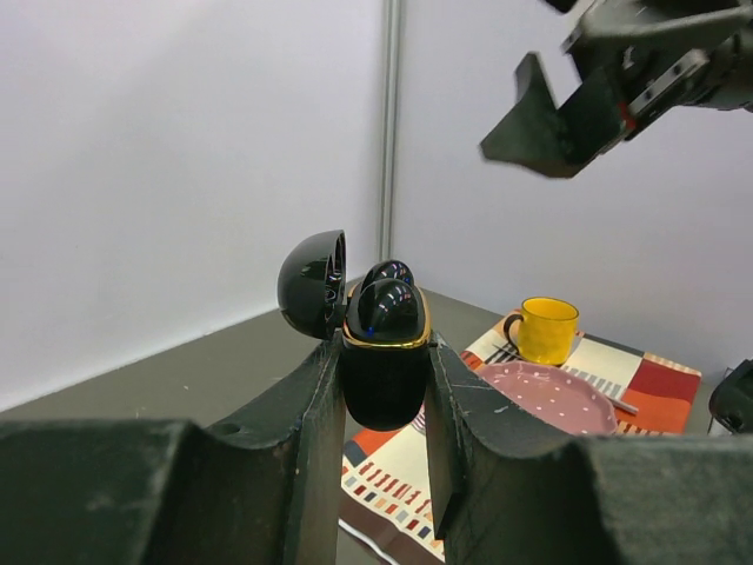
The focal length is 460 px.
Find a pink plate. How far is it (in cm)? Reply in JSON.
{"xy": [558, 397], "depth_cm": 64.6}
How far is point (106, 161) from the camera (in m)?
0.635
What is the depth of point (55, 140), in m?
0.584
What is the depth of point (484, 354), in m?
0.747
